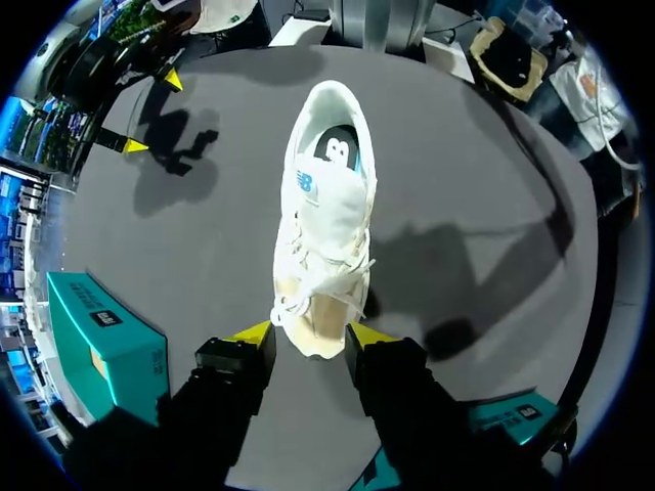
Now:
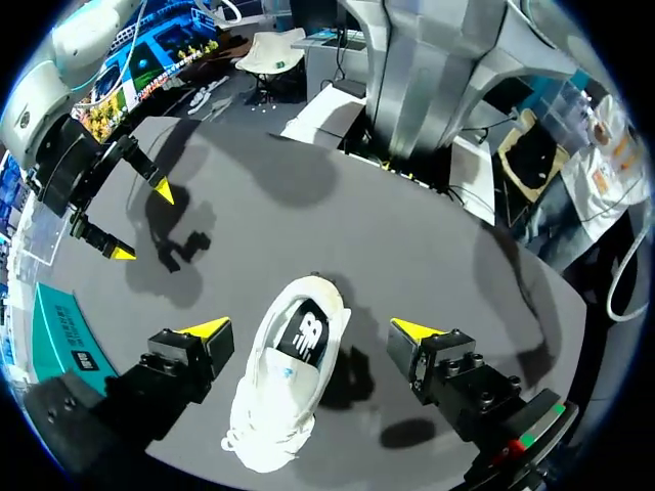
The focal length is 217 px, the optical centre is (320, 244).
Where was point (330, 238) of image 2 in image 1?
hidden
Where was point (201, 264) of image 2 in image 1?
[212, 154]
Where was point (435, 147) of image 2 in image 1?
[406, 44]
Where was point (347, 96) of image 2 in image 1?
[311, 23]
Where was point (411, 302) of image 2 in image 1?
[422, 134]
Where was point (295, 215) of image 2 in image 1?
[293, 89]
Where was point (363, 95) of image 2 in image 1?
[327, 18]
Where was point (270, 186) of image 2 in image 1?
[264, 78]
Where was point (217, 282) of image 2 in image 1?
[232, 160]
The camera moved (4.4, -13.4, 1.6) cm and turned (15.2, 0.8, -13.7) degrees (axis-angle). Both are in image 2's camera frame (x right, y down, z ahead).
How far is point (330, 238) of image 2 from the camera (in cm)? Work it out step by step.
Match in image 1: hidden, so can't triangulate
Depth by eye: about 32.4 cm
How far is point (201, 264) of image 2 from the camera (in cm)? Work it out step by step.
Match in image 1: (212, 154)
Lens distortion: too large to triangulate
Depth by eye: about 31.3 cm
